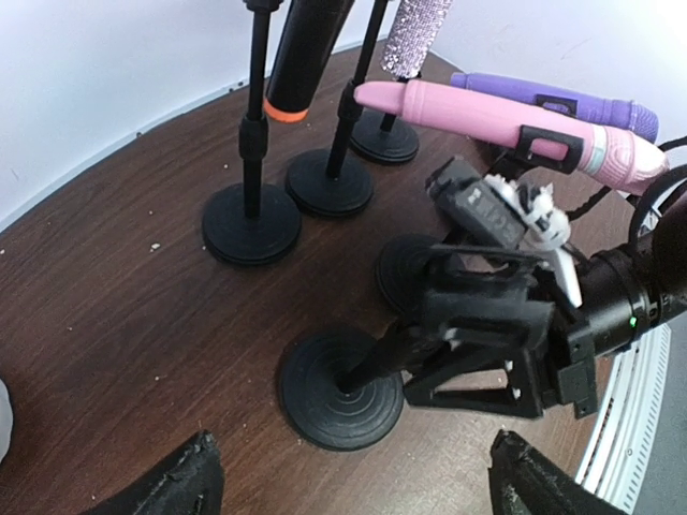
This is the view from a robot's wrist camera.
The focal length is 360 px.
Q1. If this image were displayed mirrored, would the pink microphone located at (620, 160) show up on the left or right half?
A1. left

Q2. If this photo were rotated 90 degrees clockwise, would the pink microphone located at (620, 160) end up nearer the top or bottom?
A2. bottom

